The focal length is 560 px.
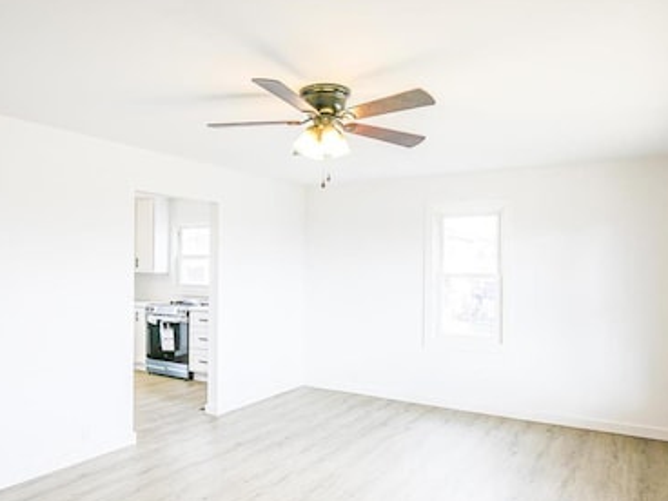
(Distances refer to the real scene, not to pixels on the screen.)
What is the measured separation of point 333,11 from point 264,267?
4.09 metres

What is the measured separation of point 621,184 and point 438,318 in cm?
205

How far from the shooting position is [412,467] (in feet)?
13.6

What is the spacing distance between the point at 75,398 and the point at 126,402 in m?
0.49

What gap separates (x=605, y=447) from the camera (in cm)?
478

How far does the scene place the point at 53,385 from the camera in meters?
3.74

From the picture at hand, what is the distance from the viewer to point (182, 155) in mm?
4732

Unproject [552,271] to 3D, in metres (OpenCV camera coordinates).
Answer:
(1.99, 0.20, 5.48)

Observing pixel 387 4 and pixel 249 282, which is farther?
pixel 249 282

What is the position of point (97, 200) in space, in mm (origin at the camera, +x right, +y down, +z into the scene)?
(-1797, -377, 4091)

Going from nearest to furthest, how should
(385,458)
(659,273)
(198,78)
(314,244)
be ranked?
(198,78)
(385,458)
(659,273)
(314,244)

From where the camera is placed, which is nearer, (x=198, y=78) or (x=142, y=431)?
(x=198, y=78)

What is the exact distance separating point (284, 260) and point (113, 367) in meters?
2.58

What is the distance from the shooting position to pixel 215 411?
5297 mm

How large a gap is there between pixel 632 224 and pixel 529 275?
36.8 inches

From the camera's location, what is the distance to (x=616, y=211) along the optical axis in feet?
17.3

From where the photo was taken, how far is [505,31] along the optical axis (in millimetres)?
2386

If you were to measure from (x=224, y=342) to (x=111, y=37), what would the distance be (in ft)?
11.7

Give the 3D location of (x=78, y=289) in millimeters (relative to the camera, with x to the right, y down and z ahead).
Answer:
(-1886, 288, 3952)

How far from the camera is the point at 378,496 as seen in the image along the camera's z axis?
142 inches

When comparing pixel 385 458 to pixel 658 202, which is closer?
pixel 385 458

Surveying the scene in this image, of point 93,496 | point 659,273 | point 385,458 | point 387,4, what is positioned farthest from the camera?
point 659,273

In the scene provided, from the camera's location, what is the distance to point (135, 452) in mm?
4146
